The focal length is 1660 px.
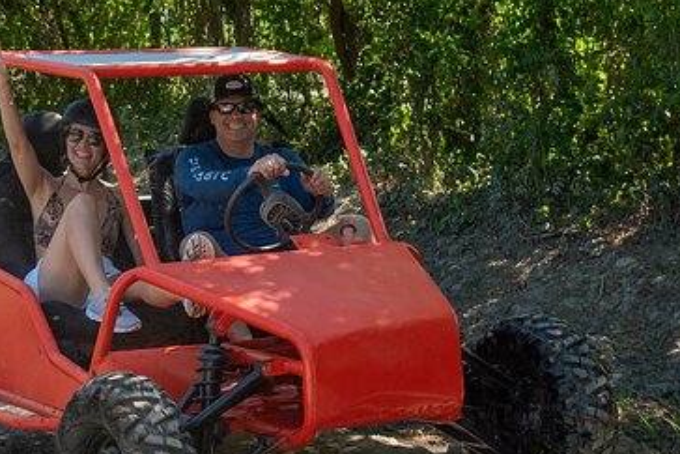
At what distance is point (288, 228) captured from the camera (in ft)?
20.2

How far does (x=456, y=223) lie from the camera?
393 inches

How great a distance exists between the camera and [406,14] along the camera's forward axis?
10.9m

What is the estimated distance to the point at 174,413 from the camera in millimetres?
5157

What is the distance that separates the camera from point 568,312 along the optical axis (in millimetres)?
8279

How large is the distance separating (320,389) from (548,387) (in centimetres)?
102

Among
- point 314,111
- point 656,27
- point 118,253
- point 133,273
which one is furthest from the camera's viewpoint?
point 314,111

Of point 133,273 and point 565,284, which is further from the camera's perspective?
point 565,284

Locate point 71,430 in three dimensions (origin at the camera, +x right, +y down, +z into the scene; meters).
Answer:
(-0.88, 0.67, 5.40)

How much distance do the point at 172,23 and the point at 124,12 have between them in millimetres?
1218

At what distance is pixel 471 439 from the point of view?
5.89m

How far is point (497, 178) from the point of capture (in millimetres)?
9783

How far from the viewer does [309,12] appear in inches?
533

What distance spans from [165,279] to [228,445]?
1802 mm

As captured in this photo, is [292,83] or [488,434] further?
[292,83]

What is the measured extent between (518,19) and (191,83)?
6539 mm

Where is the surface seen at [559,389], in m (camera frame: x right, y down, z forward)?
(0.75, 0.56, 5.70)

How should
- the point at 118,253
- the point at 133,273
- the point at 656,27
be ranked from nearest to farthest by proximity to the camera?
1. the point at 133,273
2. the point at 118,253
3. the point at 656,27

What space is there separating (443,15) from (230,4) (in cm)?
398

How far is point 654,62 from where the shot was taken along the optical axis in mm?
8746

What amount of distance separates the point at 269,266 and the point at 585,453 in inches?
49.1

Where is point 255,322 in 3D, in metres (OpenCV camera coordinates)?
(-0.27, 0.30, 5.27)
